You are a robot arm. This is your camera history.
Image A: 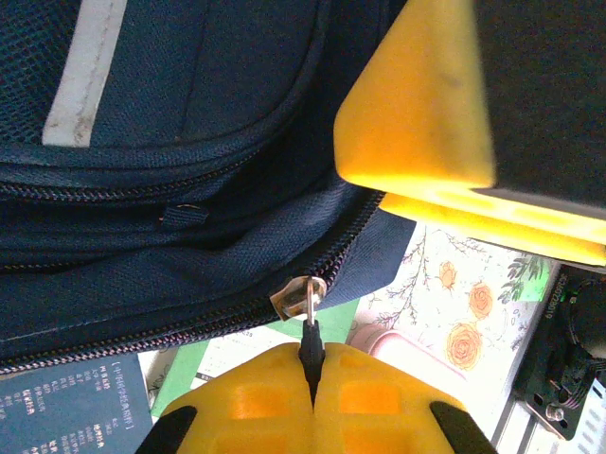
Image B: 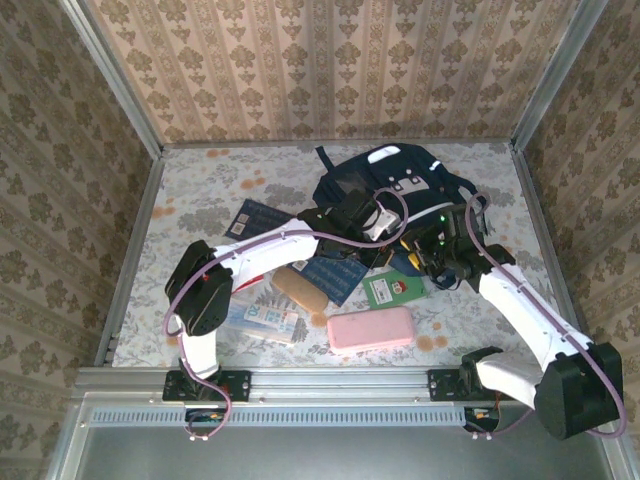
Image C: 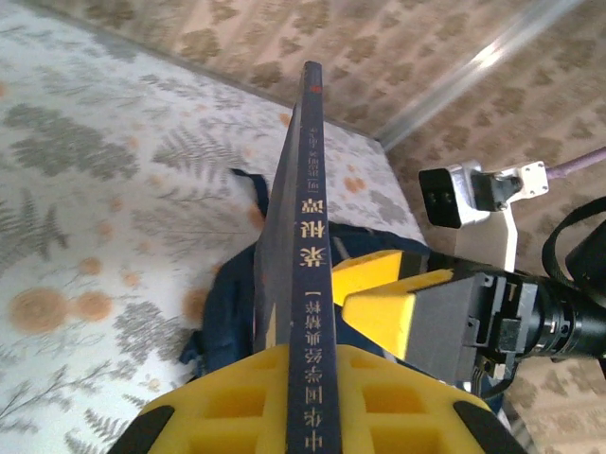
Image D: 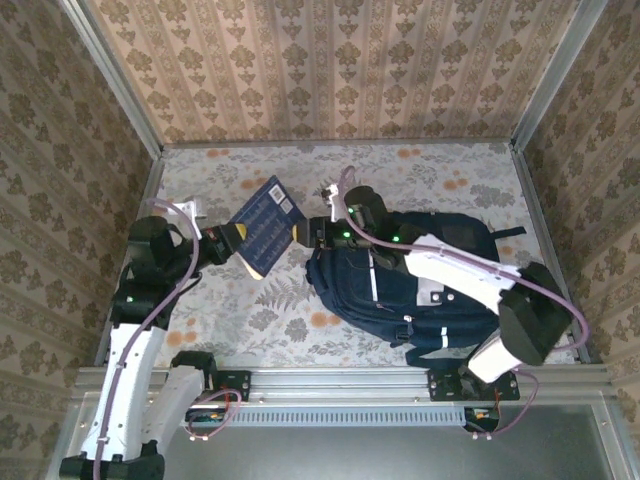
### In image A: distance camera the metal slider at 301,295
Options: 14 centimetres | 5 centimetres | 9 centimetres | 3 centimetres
9 centimetres

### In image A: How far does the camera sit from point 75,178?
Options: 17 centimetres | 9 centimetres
9 centimetres

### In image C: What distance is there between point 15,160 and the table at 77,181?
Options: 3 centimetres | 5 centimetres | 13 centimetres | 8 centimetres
5 centimetres

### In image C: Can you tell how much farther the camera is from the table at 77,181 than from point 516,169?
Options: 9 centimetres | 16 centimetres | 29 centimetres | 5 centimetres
16 centimetres

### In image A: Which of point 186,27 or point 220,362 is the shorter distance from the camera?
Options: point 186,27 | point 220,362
point 186,27

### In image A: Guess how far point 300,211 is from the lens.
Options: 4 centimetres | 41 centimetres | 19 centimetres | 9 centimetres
9 centimetres

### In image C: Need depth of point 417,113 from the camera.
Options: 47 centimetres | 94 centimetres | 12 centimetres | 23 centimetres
94 centimetres

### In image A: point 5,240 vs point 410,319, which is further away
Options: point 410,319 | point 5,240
point 410,319

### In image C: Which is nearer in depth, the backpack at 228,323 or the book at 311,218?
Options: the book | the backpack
the book

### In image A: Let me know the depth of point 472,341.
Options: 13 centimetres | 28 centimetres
28 centimetres

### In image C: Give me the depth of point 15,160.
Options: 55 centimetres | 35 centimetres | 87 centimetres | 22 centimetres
35 centimetres

